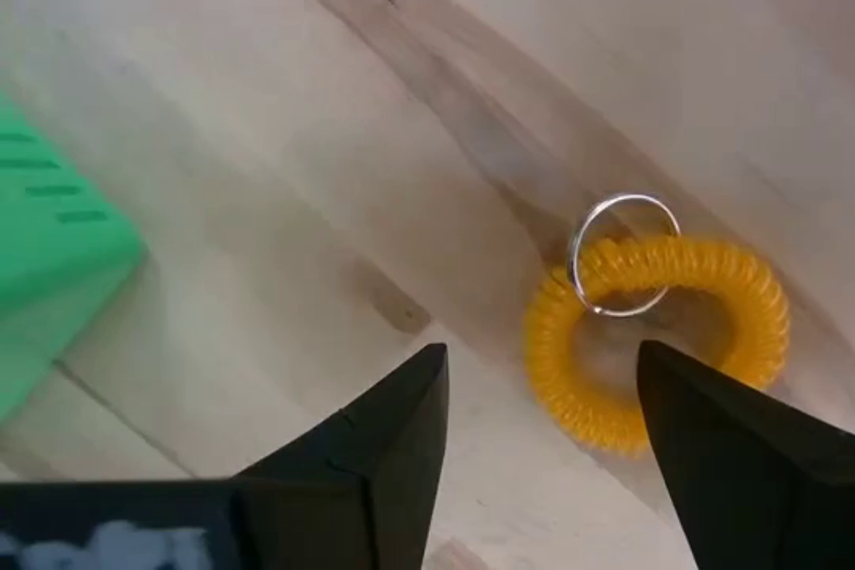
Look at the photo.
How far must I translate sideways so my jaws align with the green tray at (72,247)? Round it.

left: 9 centimeters

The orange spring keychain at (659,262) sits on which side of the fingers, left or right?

right

